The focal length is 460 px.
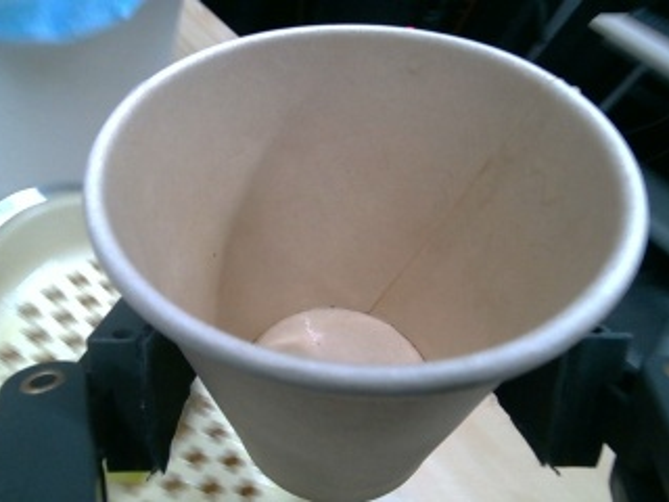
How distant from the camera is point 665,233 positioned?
1722mm

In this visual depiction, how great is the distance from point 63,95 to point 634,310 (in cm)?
197.8

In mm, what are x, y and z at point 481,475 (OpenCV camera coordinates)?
(98, 150, 312)

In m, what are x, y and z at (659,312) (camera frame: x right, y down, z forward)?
(1.212, 0.231, 1.806)

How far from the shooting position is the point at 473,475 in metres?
0.310

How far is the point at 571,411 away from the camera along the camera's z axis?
74 millimetres

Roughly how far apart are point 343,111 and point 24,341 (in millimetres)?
139

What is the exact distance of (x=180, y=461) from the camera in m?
0.150

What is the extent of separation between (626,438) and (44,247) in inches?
7.34

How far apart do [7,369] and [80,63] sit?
184mm

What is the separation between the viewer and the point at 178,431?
0.511 feet

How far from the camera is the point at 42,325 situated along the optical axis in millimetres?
156

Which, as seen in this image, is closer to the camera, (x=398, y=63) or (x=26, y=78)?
(x=398, y=63)

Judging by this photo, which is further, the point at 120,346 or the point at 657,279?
the point at 657,279

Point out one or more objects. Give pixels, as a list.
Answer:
- tapered paper cup [362,210]

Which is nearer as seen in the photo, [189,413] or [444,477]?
[189,413]

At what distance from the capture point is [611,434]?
0.239 feet

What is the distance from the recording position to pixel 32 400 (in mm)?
57
